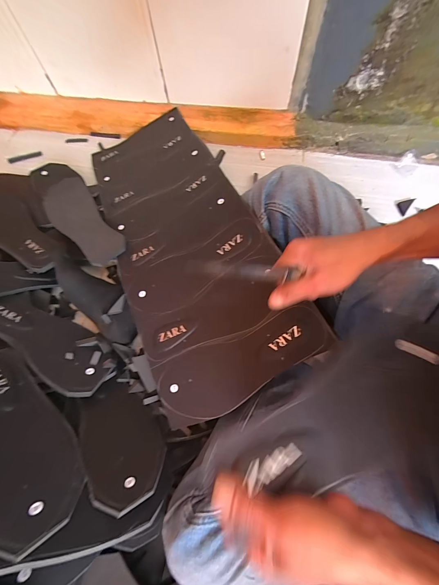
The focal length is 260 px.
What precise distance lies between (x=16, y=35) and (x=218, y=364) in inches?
32.63

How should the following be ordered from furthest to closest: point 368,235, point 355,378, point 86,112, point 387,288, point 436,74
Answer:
point 86,112, point 436,74, point 387,288, point 368,235, point 355,378

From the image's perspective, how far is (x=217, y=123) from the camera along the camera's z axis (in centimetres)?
67.8

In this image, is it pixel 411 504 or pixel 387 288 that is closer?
pixel 411 504

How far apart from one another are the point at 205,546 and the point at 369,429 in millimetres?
218

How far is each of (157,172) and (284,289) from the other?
42.6 cm

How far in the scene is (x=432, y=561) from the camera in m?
0.196

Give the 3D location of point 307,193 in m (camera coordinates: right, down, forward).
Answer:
(0.134, -0.152, 0.400)

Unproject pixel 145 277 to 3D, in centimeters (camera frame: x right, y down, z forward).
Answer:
(-13.3, -2.7, 46.8)

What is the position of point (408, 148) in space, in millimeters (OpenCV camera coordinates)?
(458, -351, 636)

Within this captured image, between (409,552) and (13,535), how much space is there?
0.353 m

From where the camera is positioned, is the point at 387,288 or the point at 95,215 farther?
the point at 95,215

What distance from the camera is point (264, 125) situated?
26.07 inches

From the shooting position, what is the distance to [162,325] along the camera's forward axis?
1.389 ft

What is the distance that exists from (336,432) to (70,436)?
331 mm

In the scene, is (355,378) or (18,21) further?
(18,21)

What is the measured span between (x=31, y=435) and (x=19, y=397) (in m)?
0.060

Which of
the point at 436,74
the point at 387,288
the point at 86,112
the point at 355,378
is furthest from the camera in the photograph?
the point at 86,112

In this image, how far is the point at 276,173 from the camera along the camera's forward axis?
1.379ft

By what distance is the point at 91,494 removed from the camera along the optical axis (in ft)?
1.011

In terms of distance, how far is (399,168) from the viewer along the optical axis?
643mm

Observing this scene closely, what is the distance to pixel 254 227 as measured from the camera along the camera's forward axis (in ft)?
1.382

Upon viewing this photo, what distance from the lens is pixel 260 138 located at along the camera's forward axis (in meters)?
0.668
